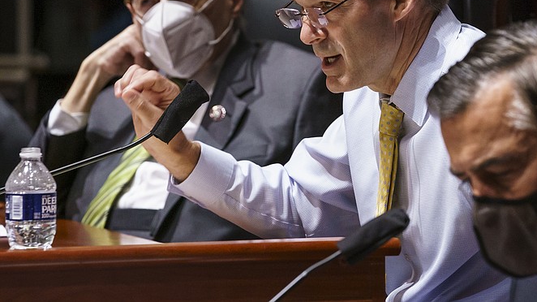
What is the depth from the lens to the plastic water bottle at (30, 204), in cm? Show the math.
Edge pixels: (31, 147), (30, 249)
True size parallel to the image plane ≈ 14.5 cm
Apparent size = √((31 − 30)² + (249 − 147)²) = 102 px
Focal length ≈ 4820 px
Distance = focal length × true size / apparent size = 4820 × 14.5 / 102 = 685.2 cm
